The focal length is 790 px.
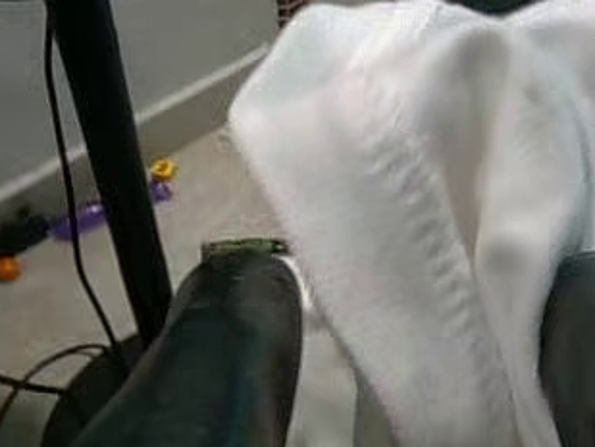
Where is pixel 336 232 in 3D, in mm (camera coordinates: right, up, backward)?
(5, -1, -92)

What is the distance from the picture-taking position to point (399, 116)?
9.3cm

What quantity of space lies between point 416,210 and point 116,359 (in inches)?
34.69

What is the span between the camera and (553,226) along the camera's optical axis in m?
0.087

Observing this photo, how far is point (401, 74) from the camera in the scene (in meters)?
0.098

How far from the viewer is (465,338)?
9.0cm

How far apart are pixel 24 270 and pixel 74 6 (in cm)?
63.7

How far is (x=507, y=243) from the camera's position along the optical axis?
0.087 m

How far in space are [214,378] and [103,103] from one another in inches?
21.35

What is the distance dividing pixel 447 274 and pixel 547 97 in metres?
0.026

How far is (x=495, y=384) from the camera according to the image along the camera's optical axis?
90 millimetres

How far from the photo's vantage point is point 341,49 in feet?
0.349

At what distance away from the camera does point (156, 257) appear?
27.67 inches

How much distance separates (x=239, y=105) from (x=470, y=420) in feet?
0.163

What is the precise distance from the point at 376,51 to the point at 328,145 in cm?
1.7

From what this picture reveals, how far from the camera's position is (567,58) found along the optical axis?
12.8cm

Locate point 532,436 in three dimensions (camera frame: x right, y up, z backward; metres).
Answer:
(0.028, -0.025, -0.090)

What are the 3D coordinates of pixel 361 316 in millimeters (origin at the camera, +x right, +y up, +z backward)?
(8, -11, -92)
